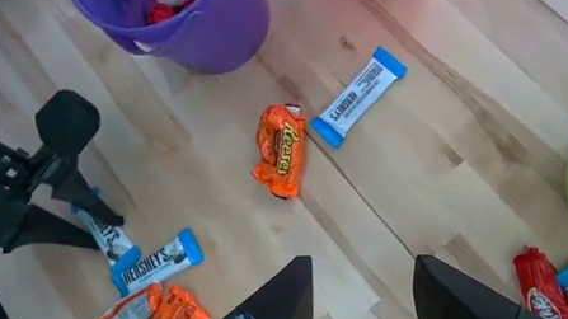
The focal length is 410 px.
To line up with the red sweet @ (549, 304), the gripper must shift right.
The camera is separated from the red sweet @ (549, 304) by 31.0 cm.
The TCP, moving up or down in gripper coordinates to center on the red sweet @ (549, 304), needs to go 12.2 cm down.
